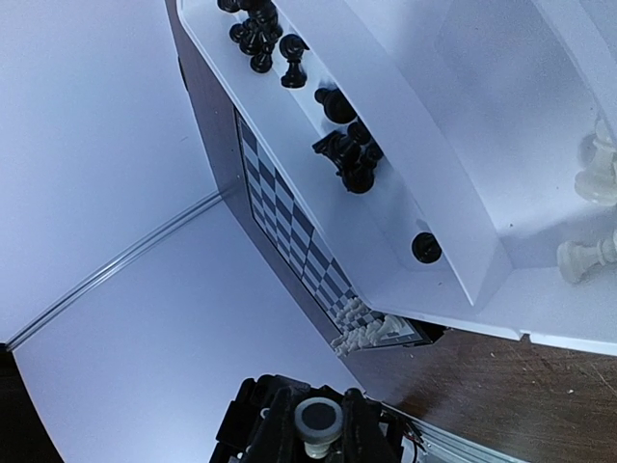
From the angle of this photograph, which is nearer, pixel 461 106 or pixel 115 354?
pixel 461 106

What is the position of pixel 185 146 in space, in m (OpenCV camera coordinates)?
(-0.292, -0.189, 0.693)

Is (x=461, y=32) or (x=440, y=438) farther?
(x=440, y=438)

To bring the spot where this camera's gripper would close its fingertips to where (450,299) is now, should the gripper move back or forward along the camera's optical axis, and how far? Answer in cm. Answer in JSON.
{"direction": "forward", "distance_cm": 5.5}

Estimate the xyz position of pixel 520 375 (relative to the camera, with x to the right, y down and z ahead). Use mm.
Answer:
(137, 97, 172)

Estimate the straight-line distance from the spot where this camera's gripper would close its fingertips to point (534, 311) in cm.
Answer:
8.3

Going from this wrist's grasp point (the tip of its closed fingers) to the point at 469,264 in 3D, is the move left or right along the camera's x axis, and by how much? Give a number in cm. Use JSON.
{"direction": "right", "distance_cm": 6.3}

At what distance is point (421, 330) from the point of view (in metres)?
0.233

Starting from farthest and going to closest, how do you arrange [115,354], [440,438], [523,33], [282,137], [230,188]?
[115,354]
[230,188]
[440,438]
[282,137]
[523,33]

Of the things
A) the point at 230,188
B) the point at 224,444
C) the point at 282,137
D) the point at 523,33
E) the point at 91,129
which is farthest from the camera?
the point at 230,188

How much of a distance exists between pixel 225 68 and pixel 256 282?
732 millimetres

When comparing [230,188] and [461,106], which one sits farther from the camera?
[230,188]

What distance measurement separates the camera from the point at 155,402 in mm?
743

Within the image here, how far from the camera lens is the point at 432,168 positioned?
0.125m

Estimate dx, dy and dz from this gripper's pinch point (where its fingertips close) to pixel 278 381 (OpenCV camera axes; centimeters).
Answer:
(-2.1, 2.8, 7.1)

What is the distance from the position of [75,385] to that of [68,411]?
95mm

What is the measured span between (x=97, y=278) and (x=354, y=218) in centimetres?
93.2

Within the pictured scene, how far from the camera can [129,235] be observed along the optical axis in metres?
0.825

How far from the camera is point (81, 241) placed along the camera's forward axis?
68.6 centimetres

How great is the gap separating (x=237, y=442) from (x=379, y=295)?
0.129 m

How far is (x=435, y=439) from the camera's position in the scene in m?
0.455

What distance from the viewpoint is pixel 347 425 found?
0.241 feet

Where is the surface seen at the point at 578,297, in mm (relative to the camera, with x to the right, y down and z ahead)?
(90, 23, 84)

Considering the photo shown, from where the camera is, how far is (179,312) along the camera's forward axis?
84.2 centimetres

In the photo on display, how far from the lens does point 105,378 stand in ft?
2.454

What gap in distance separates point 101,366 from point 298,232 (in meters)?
0.823

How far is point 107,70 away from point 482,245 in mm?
548
